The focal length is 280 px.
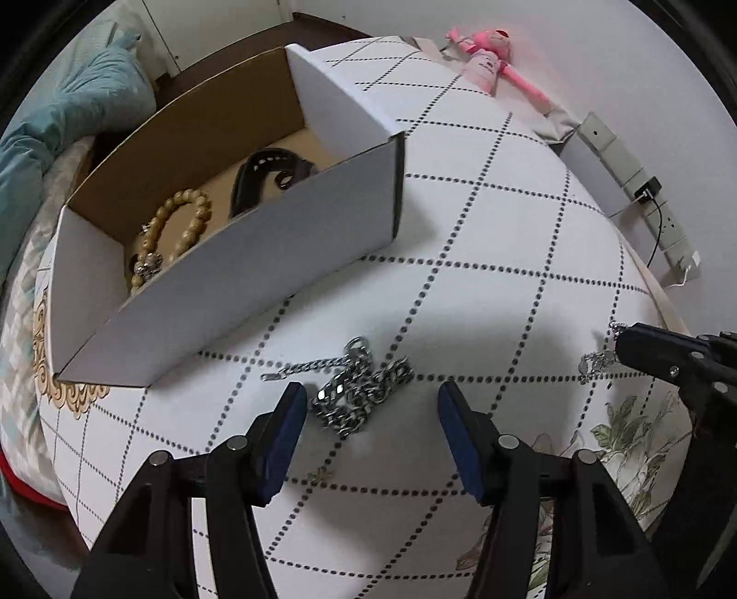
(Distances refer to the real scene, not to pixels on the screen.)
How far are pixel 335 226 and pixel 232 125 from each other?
0.116 m

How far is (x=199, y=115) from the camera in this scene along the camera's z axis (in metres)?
0.113

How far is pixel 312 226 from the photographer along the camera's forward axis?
9.5cm

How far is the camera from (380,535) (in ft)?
0.352

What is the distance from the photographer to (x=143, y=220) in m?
0.147

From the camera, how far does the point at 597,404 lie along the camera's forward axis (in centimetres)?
11.6

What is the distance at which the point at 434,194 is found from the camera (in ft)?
0.486

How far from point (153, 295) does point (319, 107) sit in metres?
0.121

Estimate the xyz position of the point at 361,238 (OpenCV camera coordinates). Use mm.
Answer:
(-4, -33, 123)

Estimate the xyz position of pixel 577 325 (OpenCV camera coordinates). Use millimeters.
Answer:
(115, 7, 127)

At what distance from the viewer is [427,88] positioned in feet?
0.576

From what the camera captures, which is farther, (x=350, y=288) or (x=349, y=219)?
(x=350, y=288)

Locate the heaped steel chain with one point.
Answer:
[357, 390]

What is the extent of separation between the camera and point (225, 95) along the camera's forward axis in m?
0.111

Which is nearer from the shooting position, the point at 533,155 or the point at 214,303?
the point at 214,303

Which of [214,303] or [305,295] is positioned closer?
[214,303]

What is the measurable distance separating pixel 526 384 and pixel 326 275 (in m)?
0.114
